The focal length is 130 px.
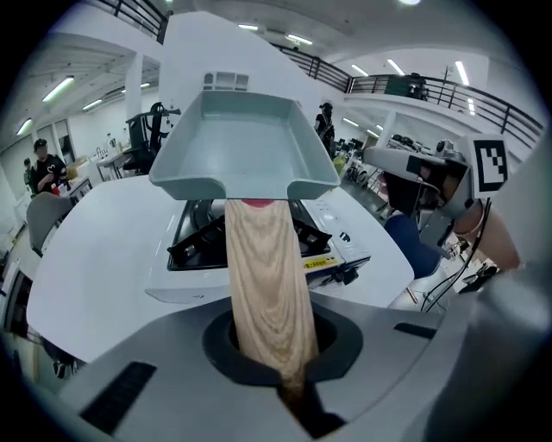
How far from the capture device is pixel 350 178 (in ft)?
10.570

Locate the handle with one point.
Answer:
(267, 284)

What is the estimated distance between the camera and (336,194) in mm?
531

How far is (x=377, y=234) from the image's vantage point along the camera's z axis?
0.379m

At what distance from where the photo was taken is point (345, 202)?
494 mm

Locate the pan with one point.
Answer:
(245, 146)

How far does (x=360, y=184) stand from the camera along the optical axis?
121.53 inches

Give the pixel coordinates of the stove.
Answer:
(324, 238)

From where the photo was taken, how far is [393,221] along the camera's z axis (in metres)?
0.682
